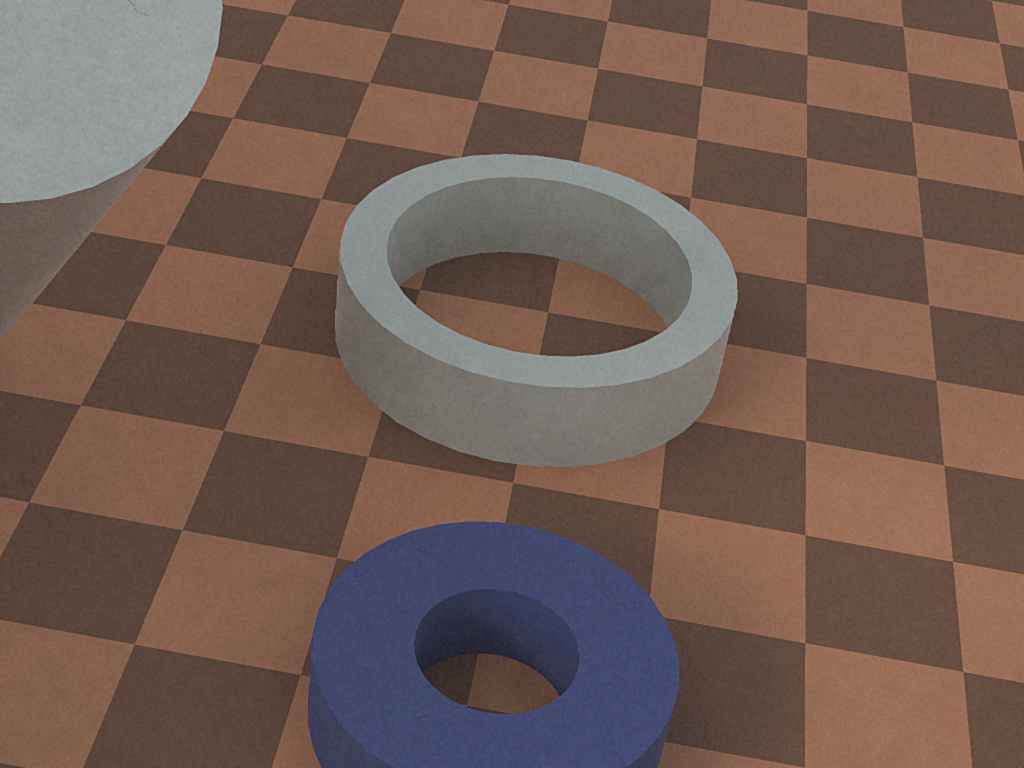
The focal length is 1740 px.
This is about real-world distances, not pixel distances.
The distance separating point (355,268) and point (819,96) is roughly 0.210 m.
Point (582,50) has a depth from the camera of 0.567 m.
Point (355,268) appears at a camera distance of 0.416 m.
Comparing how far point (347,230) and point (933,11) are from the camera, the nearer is point (347,230).
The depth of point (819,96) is 0.562 m.
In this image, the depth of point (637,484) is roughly 0.404 m.
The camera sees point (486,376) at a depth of 0.390 m.
